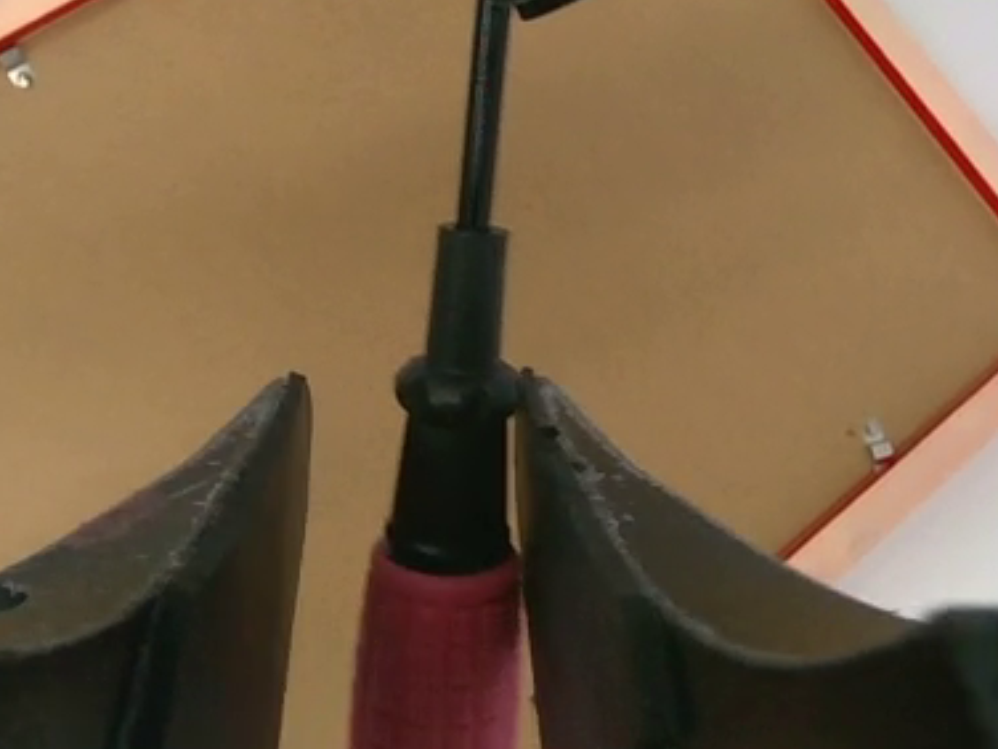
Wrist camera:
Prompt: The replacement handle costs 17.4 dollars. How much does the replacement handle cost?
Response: 17.4 dollars

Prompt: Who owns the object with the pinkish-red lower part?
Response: I can't tell from the photo who owns it.

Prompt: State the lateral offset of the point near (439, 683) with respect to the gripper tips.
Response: Right 0.4 centimeters.

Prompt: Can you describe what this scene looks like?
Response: Two dark gripper fingers reach in from the bottom, on either side of a tool-like object with a pinkish-red lower part and a black shaft. Behind it is a flat brown board with red and pale orange edging and small metal clips. Pale surfaces show at the right-hand corners.

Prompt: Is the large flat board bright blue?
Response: No, it's brown.

